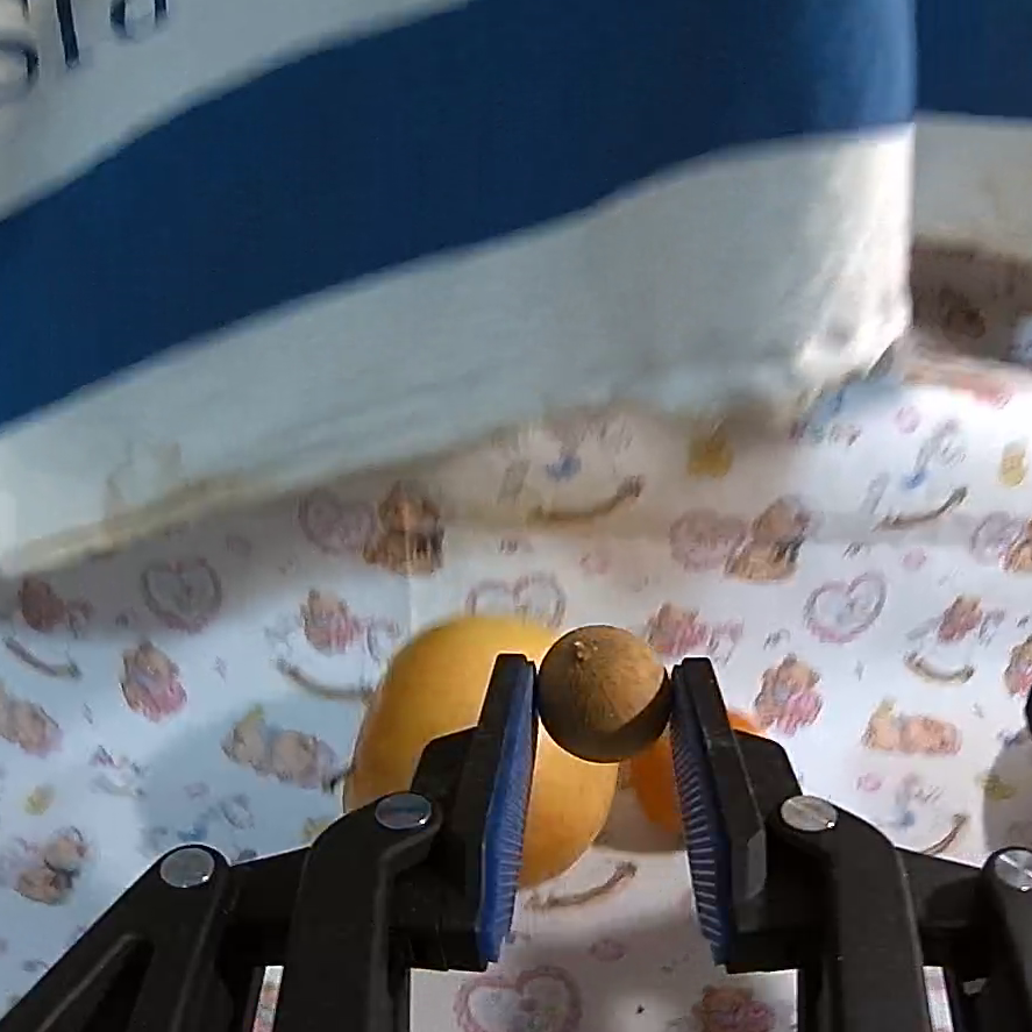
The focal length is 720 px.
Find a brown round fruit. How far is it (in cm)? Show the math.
Pixel: (600, 678)
Edge pixels: (605, 626), (605, 761)
Apparent size = 761 - 626 = 135 px
Real size: about 2.3 cm
Distance = focal length * real size / apparent size = 720 * 2.3 / 135 = 12.3 cm
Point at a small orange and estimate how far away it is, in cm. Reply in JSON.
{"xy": [653, 773], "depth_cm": 22.3}
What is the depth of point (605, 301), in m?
0.147
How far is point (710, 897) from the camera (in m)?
0.075
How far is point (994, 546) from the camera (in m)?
0.272
